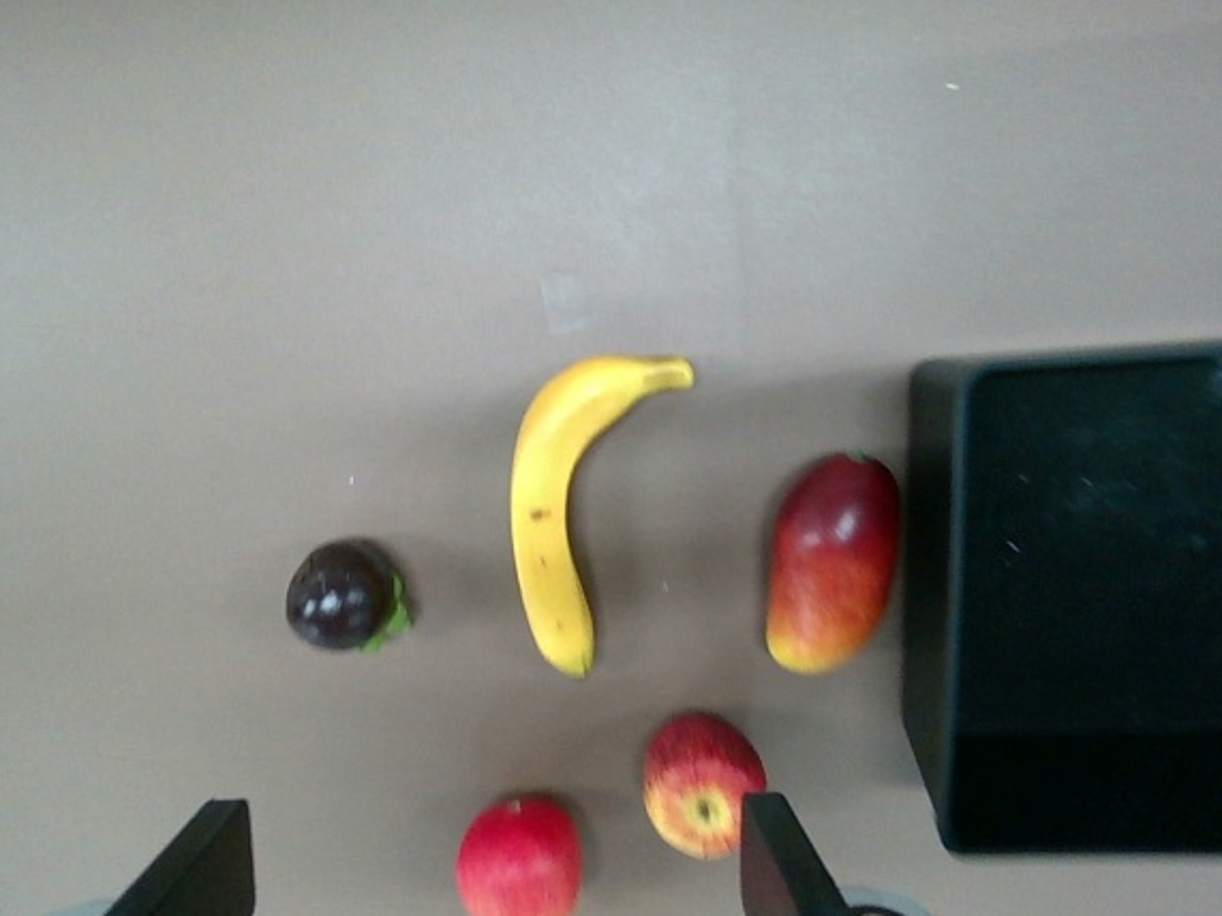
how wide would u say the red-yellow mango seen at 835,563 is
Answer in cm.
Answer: around 6.1 cm
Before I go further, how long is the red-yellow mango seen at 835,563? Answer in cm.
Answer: around 11.4 cm
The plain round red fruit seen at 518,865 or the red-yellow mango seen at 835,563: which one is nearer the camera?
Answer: the red-yellow mango
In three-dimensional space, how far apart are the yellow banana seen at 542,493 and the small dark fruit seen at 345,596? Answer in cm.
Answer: around 12.2 cm
